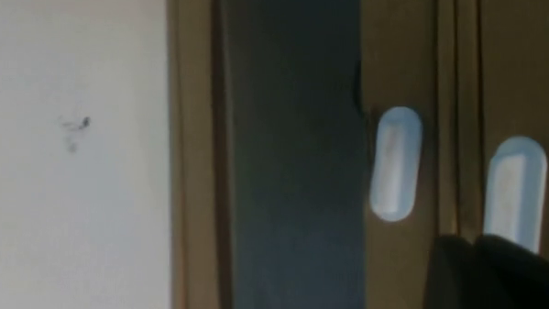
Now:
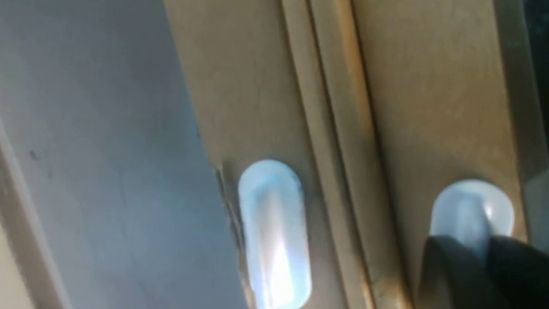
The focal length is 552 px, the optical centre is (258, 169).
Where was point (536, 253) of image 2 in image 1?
on the gripper
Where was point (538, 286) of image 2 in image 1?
on the gripper
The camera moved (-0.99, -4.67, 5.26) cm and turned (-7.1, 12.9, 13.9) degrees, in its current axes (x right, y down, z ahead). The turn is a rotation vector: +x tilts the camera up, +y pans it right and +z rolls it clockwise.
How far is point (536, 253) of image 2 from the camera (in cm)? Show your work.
Match in image 1: it moves with the camera, so can't triangulate
Estimated depth: about 10.1 cm
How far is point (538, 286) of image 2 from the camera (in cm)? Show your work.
Match in image 1: it moves with the camera, so can't triangulate
Estimated depth: about 9.8 cm
